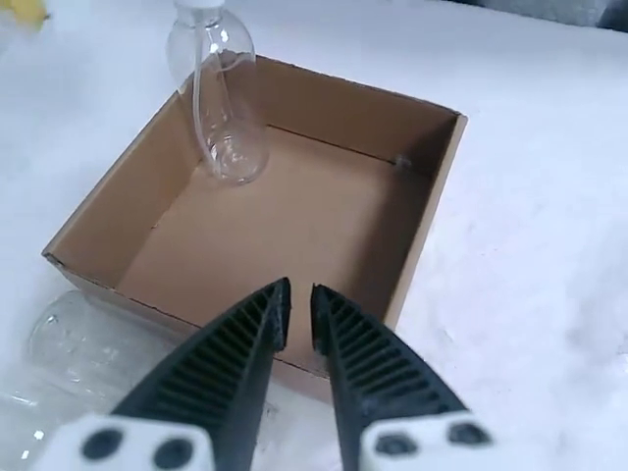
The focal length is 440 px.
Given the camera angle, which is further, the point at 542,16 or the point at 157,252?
the point at 542,16

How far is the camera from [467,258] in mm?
251

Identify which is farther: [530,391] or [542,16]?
[542,16]

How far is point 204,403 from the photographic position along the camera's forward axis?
0.087 m

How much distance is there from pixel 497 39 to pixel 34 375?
1.270 ft

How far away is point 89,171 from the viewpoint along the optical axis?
28.5 cm

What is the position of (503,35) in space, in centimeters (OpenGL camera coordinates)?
(14.7, 16.2, -35.9)

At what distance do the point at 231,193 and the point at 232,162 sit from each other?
0.023 metres

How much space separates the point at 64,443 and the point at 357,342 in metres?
0.061

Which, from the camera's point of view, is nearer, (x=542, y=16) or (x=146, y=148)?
(x=146, y=148)

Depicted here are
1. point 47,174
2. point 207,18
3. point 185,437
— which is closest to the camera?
point 185,437

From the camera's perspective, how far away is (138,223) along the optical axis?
9.79 inches

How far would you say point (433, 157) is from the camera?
26.9cm

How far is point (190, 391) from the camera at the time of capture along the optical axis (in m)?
0.090

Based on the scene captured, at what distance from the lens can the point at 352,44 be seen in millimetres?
354

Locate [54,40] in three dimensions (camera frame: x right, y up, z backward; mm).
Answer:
(-216, 158, -357)

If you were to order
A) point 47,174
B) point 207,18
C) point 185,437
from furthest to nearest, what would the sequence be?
point 47,174 → point 207,18 → point 185,437

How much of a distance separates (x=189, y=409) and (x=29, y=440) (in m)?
0.170

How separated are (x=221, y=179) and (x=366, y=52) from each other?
16.2 centimetres

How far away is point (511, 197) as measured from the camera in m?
0.274

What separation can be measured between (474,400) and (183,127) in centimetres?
21.5

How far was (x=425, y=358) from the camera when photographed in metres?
0.221

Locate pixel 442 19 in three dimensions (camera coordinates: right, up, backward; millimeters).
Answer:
(100, 181, -371)
